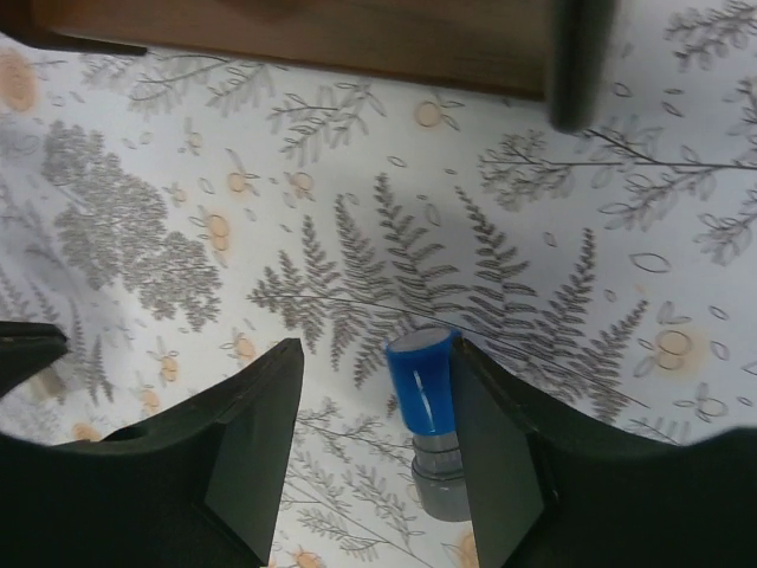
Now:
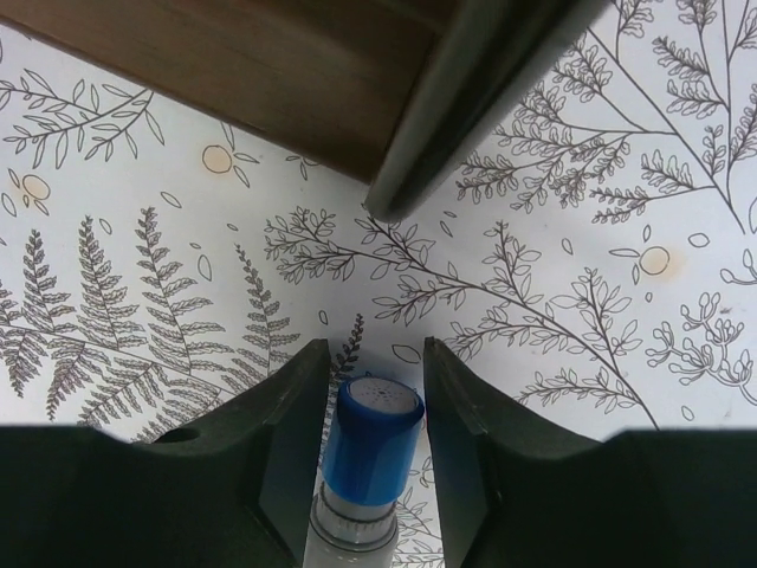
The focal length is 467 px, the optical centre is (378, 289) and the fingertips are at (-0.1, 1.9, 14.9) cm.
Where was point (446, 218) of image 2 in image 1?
[670, 97]
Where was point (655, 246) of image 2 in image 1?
out of view
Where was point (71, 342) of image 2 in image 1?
[341, 303]
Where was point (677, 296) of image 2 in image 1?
out of view
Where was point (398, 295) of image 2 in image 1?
[627, 198]
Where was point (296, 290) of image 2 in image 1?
[518, 217]
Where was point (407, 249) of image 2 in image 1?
[629, 145]
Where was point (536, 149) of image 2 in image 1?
out of view
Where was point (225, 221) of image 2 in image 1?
[443, 168]
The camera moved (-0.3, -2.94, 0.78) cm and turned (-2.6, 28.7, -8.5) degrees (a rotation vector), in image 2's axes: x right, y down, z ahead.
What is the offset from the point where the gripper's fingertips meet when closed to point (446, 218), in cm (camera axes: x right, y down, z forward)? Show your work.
Match in image 1: (670, 97)
Lens distortion: small
Corrected for the turn = (670, 97) rotated by (2.6, -28.7, 8.5) degrees = (430, 128)
Parallax in y = 128 − 218 = -90 px
Pixels from centre = 128 − 289 = -161 px
Depth = (focal length × move down − pixels from centre × move ahead) ÷ parallax = (467 × (-2.94) − (-161) × 0.78) ÷ (-90) = (-1372.98 − (-125.58)) ÷ (-90) = -1247.4 ÷ (-90) = 13.9 cm
Right of the camera = (x − centre x) × depth ÷ focal length = (446 − 378) × 13.9 ÷ 467 = 2.0 cm
Down from the camera = (y − centre y) × depth ÷ focal length = (218 − 289) × 13.9 ÷ 467 = -2.1 cm
From the fingertips = (right, down, depth) − fingertips = (2.0, -2.1, 13.9) − (-0.1, 1.9, 14.9) = (2.1, -4.0, -1.0) cm
Between the fingers? no
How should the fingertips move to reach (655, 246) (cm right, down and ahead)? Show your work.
Match in image 1: out of view, so can't triangulate
Estimated depth ≈ 14.0 cm
Right of the camera = (x − centre x) × depth ÷ focal length = (655 − 378) × 14.0 ÷ 467 = 8.3 cm
Down from the camera = (y − centre y) × depth ÷ focal length = (246 − 289) × 14.0 ÷ 467 = -1.3 cm
From the fingertips = (right, down, depth) − fingertips = (8.3, -1.3, 14.0) − (-0.1, 1.9, 14.9) = (8.4, -3.2, -0.9) cm
Between the fingers? no
